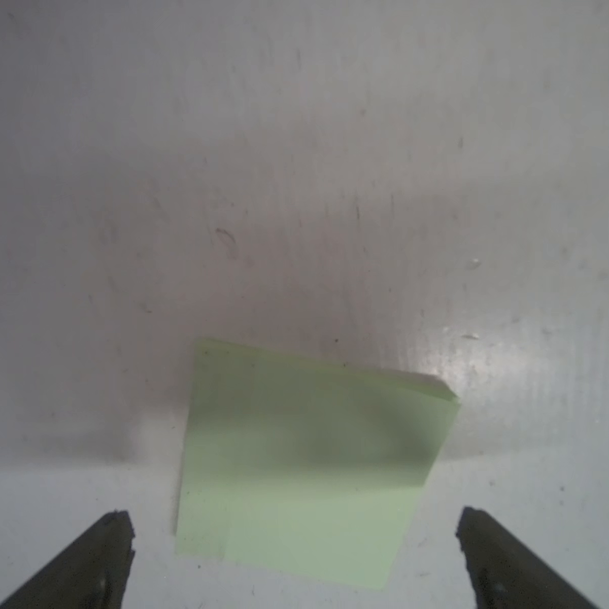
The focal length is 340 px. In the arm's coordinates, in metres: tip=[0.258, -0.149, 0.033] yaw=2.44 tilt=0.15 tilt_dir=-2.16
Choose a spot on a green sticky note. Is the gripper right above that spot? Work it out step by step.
Green sticky note: at (313, 447)
Where the gripper would land: (274, 460)
Error right in the picture ≈ 0.013 m
Error up in the picture ≈ 0.005 m
Picture right, in the arm's axes = (cos(yaw), sin(yaw)) = (cos(2.44), sin(2.44)) = (-0.764, 0.645)
Picture up, in the arm's axes = (-sin(yaw), cos(yaw)) = (-0.645, -0.764)
Move = error right × picture right + error up × picture up = 0.013 × (-0.764, 0.645) + 0.005 × (-0.645, -0.764) = (-0.013, 0.005) m
Goal = tip + move = (0.258, -0.149) + (-0.013, 0.005) = (0.245, -0.144) m
Distance to move = √((-0.013)² + 0.005²) = 0.014 m
Lined up (within 0.02 m)? 0.014 < 0.02, so yes
